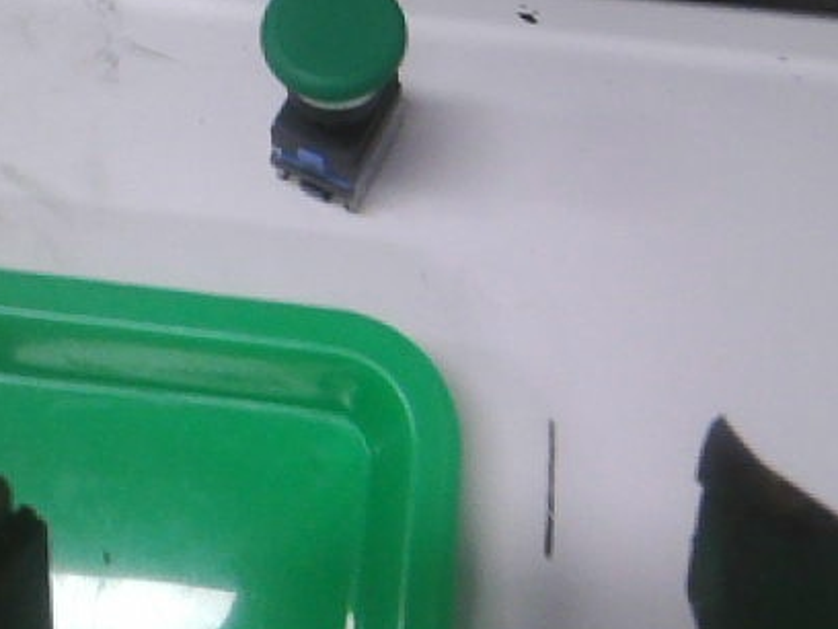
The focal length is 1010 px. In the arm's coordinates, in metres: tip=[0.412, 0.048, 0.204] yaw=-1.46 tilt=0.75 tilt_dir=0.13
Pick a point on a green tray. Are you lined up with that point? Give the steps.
Green tray: at (424, 412)
Spot straight below the gripper: (377, 621)
Gap right in the image ≈ 0.014 m
Gap up in the image ≈ 0.053 m
Image right, in the arm's axes = (cos(yaw), sin(yaw)) = (cos(-1.46), sin(-1.46)) = (0.111, -0.994)
Image up, in the arm's axes = (-sin(yaw), cos(yaw)) = (0.994, 0.111)
Move = gap right * image right + gap up * image up = 0.014 * (0.111, -0.994) + 0.053 * (0.994, 0.111) = (0.054, -0.008) m
New position = tip + move = (0.412, 0.048) + (0.054, -0.008) = (0.466, 0.040) m
Length of the move = sqrt(0.054^2 + (-0.008)^2) = 0.055 m
Lined up (within 0.02 m)? 0.055 >= 0.02, so no
